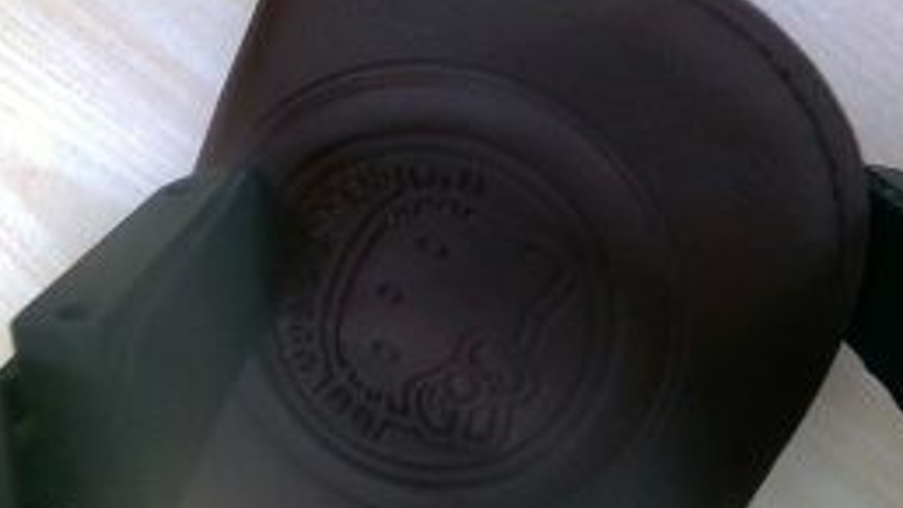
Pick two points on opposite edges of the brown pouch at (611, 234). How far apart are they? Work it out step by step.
Real span ≈ 7.0 cm
Edge pixels: (285, 218), (862, 247)
Apparent span = √((862 - 285)² + (247 - 218)²) = 578 px
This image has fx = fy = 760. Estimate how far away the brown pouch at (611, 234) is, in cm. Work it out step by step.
Depth = focal length · real span / apparent span = 760 · 7.0 / 578 = 9.2 cm
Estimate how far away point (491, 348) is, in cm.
9.8
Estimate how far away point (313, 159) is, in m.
0.098
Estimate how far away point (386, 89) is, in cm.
9.4
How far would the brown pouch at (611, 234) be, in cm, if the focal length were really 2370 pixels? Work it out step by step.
Depth = focal length · real span / apparent span = 2370 · 7.0 / 578 = 28.7 cm
